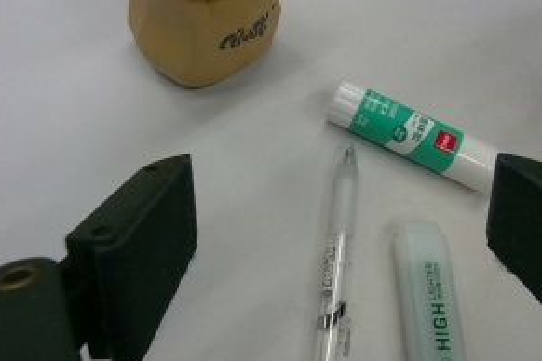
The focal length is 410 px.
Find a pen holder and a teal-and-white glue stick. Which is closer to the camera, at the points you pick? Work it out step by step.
Pen holder: at (202, 15), depth ≈ 18.9 cm
Teal-and-white glue stick: at (379, 118), depth ≈ 21.5 cm
Depths: 18.9 < 21.5
Closer: pen holder
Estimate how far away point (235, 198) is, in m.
0.200
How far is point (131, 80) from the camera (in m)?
0.224
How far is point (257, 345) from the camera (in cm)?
16.7
